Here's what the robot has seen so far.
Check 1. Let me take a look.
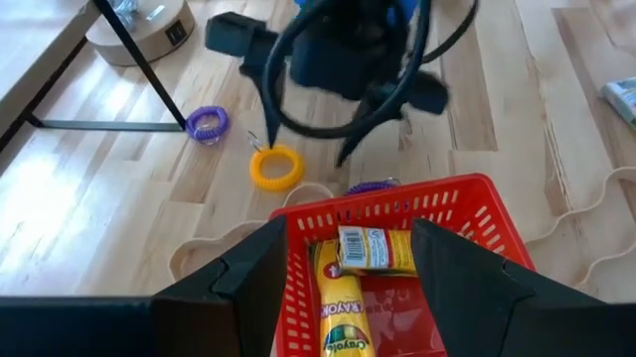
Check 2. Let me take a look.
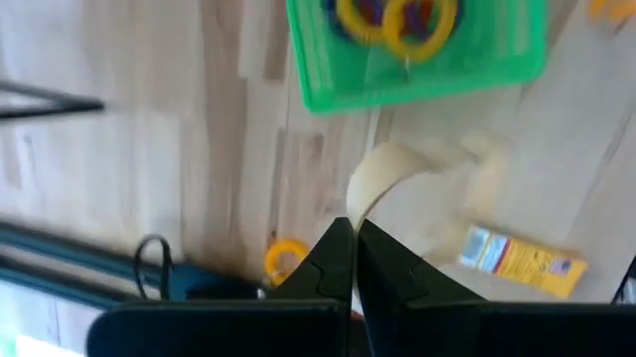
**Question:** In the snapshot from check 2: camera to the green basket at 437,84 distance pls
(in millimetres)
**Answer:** The depth is 222 mm.

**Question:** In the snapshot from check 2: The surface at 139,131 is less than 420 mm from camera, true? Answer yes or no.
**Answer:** Yes

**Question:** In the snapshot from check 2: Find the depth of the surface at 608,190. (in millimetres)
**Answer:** Its depth is about 251 mm.

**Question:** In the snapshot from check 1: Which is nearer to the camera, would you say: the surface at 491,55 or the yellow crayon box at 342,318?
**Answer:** The yellow crayon box at 342,318.

